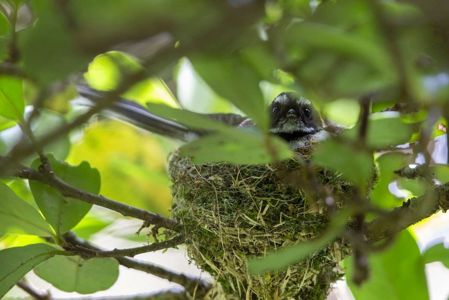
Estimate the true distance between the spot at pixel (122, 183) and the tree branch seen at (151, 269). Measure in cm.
~7.6 cm.
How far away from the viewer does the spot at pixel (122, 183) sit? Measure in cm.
~27.8 cm.
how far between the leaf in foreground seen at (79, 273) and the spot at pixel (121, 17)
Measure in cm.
~10.0 cm.
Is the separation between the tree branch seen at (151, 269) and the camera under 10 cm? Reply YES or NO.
NO.
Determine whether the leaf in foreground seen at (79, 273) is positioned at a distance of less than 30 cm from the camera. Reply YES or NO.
YES.
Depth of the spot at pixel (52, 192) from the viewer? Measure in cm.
~18.8 cm.
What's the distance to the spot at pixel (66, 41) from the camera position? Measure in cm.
~13.5 cm.
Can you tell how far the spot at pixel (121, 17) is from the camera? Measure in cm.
~13.2 cm.
